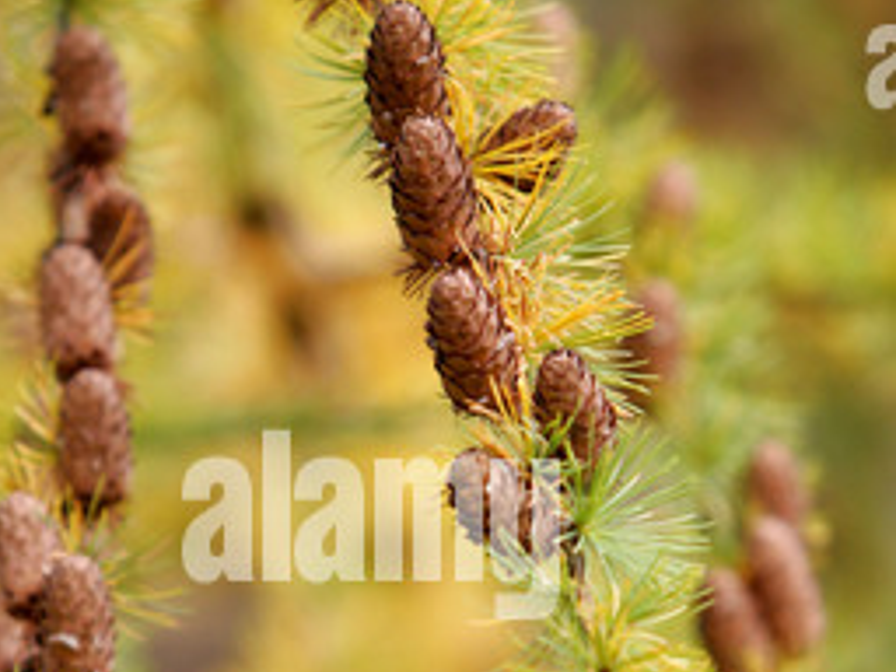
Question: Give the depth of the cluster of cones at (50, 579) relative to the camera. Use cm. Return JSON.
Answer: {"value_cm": 40.9}

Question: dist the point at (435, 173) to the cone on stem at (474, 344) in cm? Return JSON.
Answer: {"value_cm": 2.9}

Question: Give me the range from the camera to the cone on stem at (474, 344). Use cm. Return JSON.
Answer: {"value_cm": 39.1}

